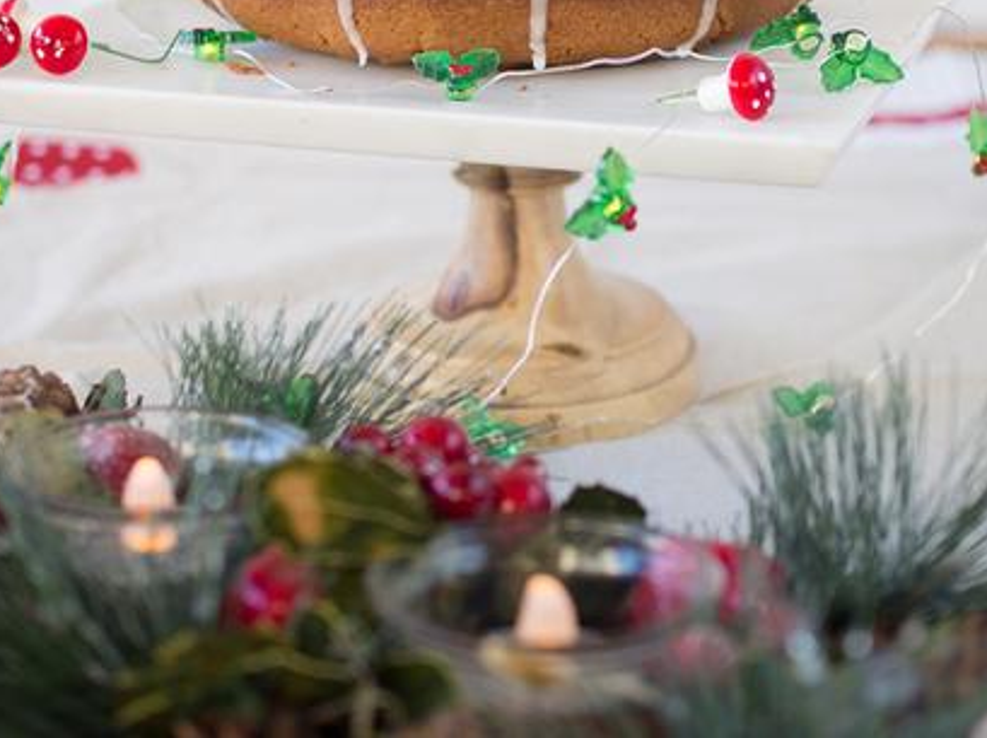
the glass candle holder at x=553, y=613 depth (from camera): 73.5 cm
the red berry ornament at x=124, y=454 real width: 2.5 cm
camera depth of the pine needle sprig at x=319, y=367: 97.0 cm
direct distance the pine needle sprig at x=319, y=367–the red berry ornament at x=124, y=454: 13.0 cm
